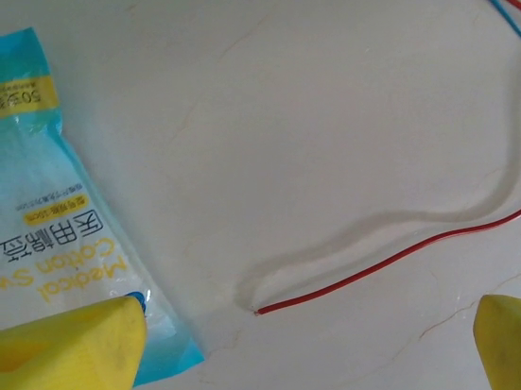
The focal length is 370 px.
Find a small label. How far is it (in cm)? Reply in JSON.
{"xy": [28, 94], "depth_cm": 15.2}
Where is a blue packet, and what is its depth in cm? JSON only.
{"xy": [68, 258], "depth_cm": 16.7}
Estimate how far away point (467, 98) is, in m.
0.20
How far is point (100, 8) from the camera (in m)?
0.16
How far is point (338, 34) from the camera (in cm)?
18.1
